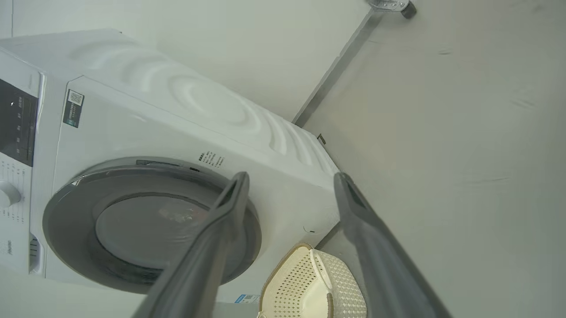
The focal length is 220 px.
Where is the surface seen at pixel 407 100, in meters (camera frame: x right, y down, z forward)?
(0.358, -0.167, 0.613)

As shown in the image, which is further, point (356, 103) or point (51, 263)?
point (356, 103)

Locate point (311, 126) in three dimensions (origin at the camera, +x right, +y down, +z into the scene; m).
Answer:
(0.140, -0.156, 1.049)

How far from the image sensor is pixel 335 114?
35.38 inches

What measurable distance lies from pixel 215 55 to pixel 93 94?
22.57 inches

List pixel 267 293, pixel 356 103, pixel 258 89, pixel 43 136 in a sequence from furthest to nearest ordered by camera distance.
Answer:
pixel 258 89
pixel 356 103
pixel 267 293
pixel 43 136

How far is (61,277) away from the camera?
1.663 ft

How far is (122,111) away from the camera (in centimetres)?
35.3

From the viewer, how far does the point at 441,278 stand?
385 millimetres

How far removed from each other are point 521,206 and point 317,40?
81.3 centimetres

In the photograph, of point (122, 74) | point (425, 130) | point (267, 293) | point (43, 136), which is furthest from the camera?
point (267, 293)

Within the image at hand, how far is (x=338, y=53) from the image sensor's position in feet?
2.995

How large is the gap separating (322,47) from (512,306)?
91.7 cm

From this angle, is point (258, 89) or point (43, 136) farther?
point (258, 89)

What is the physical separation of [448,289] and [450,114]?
0.368m

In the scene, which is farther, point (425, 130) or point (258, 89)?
point (258, 89)

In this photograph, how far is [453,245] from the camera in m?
0.388

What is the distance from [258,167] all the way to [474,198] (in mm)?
416

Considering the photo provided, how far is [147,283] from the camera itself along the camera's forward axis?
0.570 meters

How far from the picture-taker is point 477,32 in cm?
50.0

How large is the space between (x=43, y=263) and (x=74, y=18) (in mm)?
746

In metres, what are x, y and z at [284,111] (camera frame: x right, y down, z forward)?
(0.013, -0.221, 1.011)

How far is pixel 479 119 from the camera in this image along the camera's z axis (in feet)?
1.411
